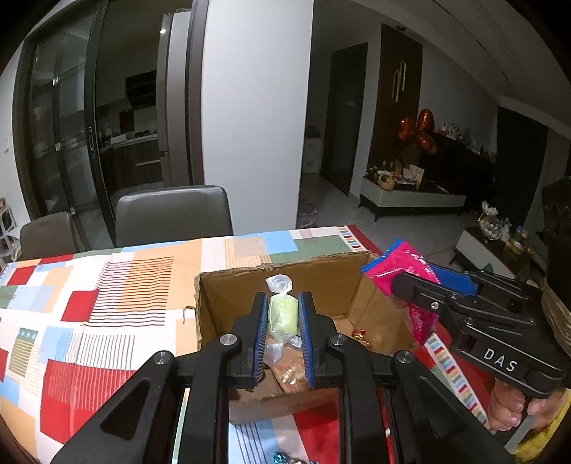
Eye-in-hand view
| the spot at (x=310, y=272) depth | 27.2 cm. |
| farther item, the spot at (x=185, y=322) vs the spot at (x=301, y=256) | The spot at (x=301, y=256). |
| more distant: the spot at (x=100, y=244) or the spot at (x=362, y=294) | The spot at (x=100, y=244). |
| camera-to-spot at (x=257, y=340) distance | 8.2 cm. |
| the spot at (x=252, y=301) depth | 27.5 cm. |
